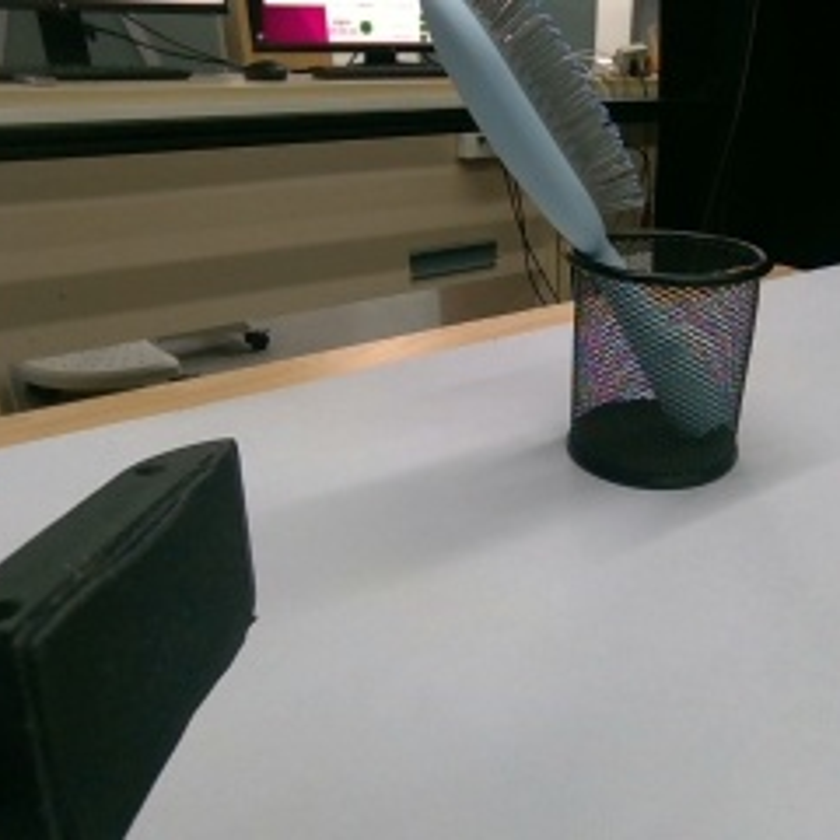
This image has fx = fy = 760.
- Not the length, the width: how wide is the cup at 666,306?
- Around 75 millimeters, I'd say.
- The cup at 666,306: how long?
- Somewhere around 126 millimeters.
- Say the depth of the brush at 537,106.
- 274 millimeters from the camera.
